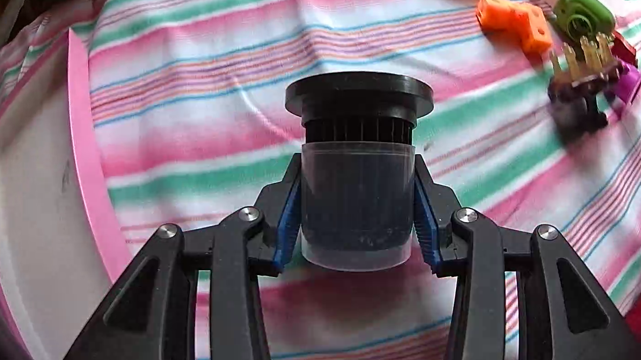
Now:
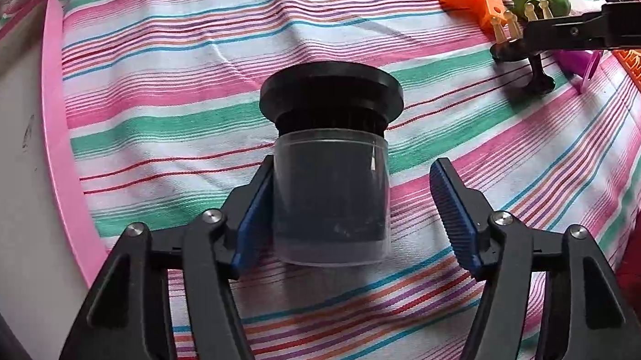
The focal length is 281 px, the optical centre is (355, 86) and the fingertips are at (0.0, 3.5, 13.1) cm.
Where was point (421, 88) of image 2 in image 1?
[458, 133]
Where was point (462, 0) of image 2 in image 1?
[504, 23]
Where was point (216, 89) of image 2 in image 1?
[247, 141]
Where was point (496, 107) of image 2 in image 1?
[534, 149]
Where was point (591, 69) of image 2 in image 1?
[635, 91]
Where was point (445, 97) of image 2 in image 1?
[482, 142]
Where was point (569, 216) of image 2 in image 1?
[593, 259]
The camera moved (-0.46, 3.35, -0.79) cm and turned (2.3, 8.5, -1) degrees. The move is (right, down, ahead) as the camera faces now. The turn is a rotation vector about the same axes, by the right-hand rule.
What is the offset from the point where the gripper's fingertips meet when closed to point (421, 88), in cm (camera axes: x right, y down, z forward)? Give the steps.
In image 1: (458, 133)
Lens distortion: small
Without the rotation = (458, 133) rotated by (-2.3, -8.5, 1) degrees = (413, 144)
Parallax in y = 144 - 88 = 56 px
Pixels from centre = 144 - 86 = 58 px
Depth = (focal length · move down - pixels from centre · move ahead) / parallax = (281 · 3.35 - 58 · (-0.79)) / 56 = (941.35 - (-45.82)) / 56 = 987.17 / 56 = 17.6 cm
Right of the camera = (x - centre x) · depth / focal length = (421 - 355) · 17.6 / 281 = 4.1 cm
Down from the camera = (y - centre y) · depth / focal length = (88 - 86) · 17.6 / 281 = 0.1 cm
From the fingertips = (right, down, depth) - fingertips = (4.1, 0.1, 17.6) - (0.0, 3.5, 13.1) = (4.1, -3.4, 4.5) cm
Between the fingers? no
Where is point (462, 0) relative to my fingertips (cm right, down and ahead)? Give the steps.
In image 1: (504, 23)
Lens distortion: significant, but it mostly cancels in the depth
Without the rotation = (504, 23) rotated by (-2.3, -8.5, 1) degrees = (454, 40)
Parallax in y = 40 - 0 = 40 px
Pixels from centre = 40 - 86 = -46 px
Depth = (focal length · move down - pixels from centre · move ahead) / parallax = (281 · 3.35 - (-46) · (-0.79)) / 40 = (941.35 - 36.34) / 40 = 905.01 / 40 = 22.6 cm
Right of the camera ≈ 9.4 cm
Down from the camera ≈ -7.6 cm
From the fingertips = (right, down, depth) - fingertips = (9.4, -7.6, 22.6) - (0.0, 3.5, 13.1) = (9.4, -11.1, 9.5) cm
Between the fingers? no
